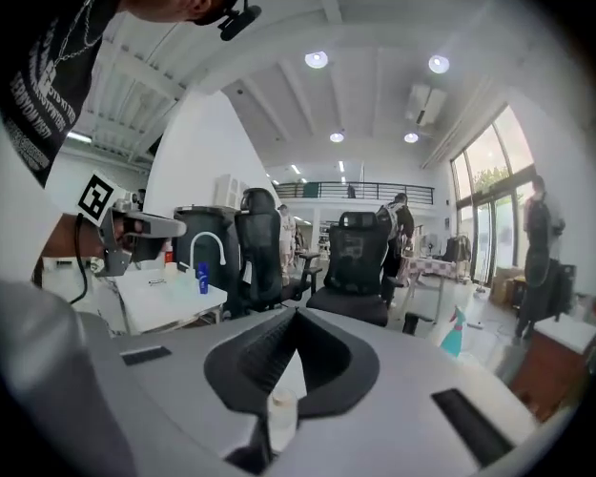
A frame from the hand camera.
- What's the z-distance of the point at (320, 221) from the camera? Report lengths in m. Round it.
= 6.56
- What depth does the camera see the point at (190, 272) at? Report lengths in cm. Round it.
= 77
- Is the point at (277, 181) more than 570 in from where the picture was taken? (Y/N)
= N
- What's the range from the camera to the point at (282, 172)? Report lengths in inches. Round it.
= 263
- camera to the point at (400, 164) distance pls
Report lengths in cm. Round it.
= 498
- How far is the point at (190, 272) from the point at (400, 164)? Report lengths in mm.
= 7368
